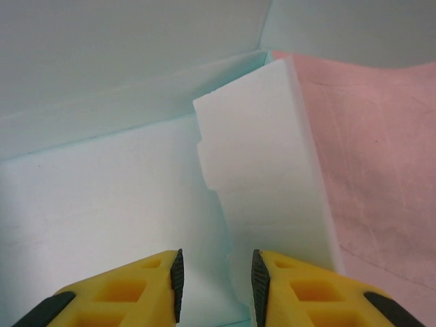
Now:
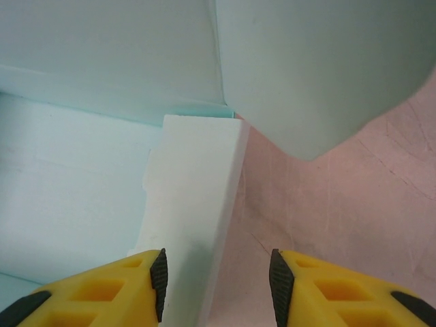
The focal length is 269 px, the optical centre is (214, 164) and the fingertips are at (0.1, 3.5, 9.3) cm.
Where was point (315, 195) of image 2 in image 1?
[381, 173]
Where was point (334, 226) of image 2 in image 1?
[411, 201]
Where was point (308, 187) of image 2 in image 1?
[372, 166]
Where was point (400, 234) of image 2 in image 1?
out of view
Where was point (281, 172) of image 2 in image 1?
[337, 159]
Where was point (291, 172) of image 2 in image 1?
[347, 155]
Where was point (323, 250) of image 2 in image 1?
[407, 231]
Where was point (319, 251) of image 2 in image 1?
[402, 233]
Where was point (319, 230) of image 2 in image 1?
[397, 210]
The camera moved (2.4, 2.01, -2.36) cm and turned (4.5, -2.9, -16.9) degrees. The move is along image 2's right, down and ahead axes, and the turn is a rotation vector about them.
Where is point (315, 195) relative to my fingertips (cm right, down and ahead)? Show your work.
In image 1: (381, 173)
Lens distortion: small
Corrected for the turn = (381, 173) rotated by (-4.5, 2.9, 16.9) degrees = (389, 247)
Disparity in x = 389 − 315 = 74 px
Pixels from centre = 389 − 214 = 175 px
Depth = (focal length × move right − pixels from centre × move ahead) ÷ disparity = (269 × 2.4 − 175 × (-2.36)) ÷ 74 = (645.6 − (-413)) ÷ 74 = 1058.6 ÷ 74 = 14.3 cm
Right of the camera = (x − centre x) × depth ÷ focal length = (315 − 214) × 14.3 ÷ 269 = 5.4 cm
Down from the camera = (y − centre y) × depth ÷ focal length = (195 − 164) × 14.3 ÷ 269 = 1.6 cm
Offset = (right, down, depth) − fingertips = (5.4, 1.6, 14.3) − (0.1, 3.5, 9.3) = (5.3, -1.9, 5.0) cm
Between the fingers? no
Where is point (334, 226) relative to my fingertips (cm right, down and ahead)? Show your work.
In image 1: (411, 201)
Lens distortion: small
Corrected for the turn = (411, 201) rotated by (-4.5, 2.9, 16.9) degrees = (413, 286)
Disparity in x = 413 − 334 = 79 px
Pixels from centre = 413 − 214 = 199 px
Depth = (focal length × move right − pixels from centre × move ahead) ÷ disparity = (269 × 2.4 − 199 × (-2.36)) ÷ 79 = (645.6 − (-469.64)) ÷ 79 = 1115.24 ÷ 79 = 14.1 cm
Right of the camera = (x − centre x) × depth ÷ focal length = (334 − 214) × 14.1 ÷ 269 = 6.3 cm
Down from the camera = (y − centre y) × depth ÷ focal length = (226 − 164) × 14.1 ÷ 269 = 3.2 cm
Offset = (right, down, depth) − fingertips = (6.3, 3.2, 14.1) − (0.1, 3.5, 9.3) = (6.2, -0.3, 4.8) cm
Between the fingers? no
